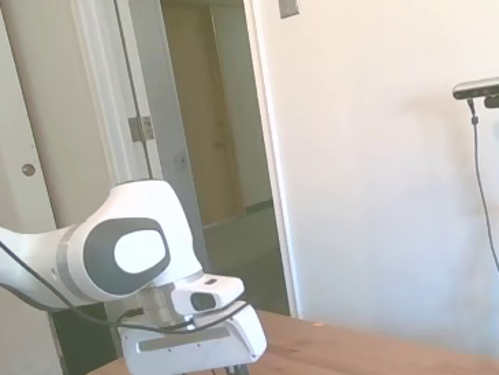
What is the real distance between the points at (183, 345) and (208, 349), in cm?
3.5
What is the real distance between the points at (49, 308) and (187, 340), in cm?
16.9
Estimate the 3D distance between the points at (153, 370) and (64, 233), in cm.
22.3
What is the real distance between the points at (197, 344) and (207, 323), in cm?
3.4
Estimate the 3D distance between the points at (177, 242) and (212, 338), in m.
0.129
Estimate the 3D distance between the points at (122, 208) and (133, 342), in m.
0.200
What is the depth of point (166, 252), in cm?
63.3
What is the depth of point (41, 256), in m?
0.609
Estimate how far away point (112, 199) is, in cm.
63.7
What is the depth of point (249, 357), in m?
0.674
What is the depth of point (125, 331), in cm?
72.2
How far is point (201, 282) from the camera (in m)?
0.686
